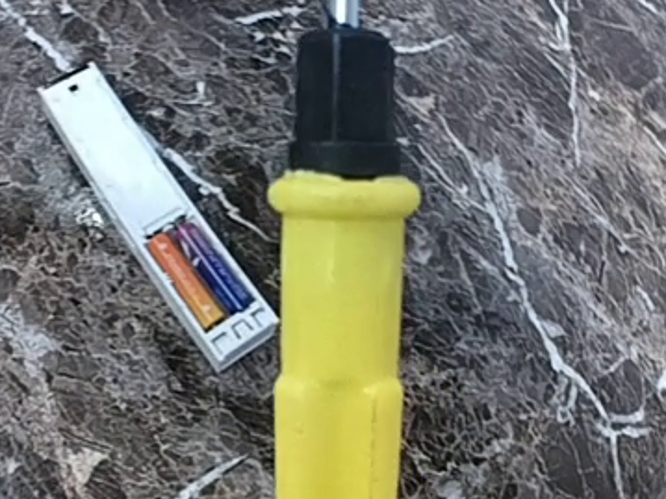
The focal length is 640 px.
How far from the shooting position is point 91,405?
23.6cm

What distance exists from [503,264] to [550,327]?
0.039m

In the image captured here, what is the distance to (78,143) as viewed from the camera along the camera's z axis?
0.256 m

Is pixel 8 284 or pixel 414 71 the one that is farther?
pixel 414 71

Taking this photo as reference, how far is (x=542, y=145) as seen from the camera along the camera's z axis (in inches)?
13.59

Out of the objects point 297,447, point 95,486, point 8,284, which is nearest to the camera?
point 297,447

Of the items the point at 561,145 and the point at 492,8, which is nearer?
the point at 561,145

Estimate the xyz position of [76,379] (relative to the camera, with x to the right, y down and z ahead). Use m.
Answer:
(-0.103, 0.053, 0.239)

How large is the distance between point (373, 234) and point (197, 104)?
0.812 feet

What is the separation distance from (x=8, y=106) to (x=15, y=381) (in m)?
0.136

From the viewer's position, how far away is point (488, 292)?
299 mm

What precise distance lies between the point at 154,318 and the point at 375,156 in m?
0.200

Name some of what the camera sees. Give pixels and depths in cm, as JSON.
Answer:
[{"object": "remote control", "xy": [127, 184], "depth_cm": 25.4}, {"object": "screwdriver", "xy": [334, 342], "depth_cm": 7.7}, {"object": "batteries", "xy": [197, 271], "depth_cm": 24.7}]

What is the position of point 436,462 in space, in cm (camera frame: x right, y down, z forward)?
(4.4, 9.1, 26.0)

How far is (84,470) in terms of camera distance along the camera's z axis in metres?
0.225

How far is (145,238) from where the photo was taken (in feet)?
0.811

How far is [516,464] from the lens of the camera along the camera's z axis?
10.50 inches

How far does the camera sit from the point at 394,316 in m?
0.080
